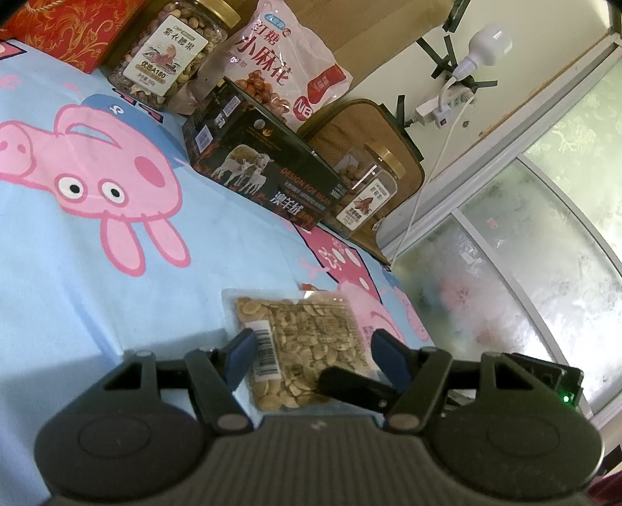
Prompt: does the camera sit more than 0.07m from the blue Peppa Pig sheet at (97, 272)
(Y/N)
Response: Y

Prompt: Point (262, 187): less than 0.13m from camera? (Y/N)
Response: N

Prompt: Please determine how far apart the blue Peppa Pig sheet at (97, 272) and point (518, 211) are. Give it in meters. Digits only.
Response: 0.827

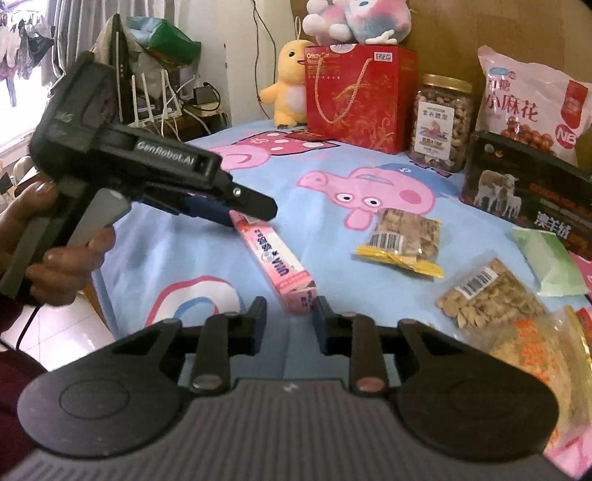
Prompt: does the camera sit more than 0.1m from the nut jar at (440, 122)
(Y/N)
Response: Y

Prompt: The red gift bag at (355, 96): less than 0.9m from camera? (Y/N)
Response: Y

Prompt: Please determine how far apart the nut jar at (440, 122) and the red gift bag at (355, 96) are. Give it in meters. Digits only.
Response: 0.147

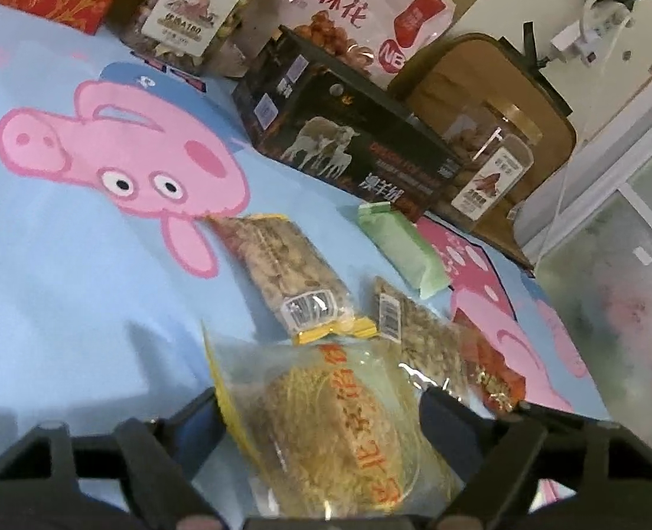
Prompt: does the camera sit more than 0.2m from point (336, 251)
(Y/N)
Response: Y

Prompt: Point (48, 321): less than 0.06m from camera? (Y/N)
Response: N

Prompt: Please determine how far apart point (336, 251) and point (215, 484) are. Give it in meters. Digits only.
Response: 0.188

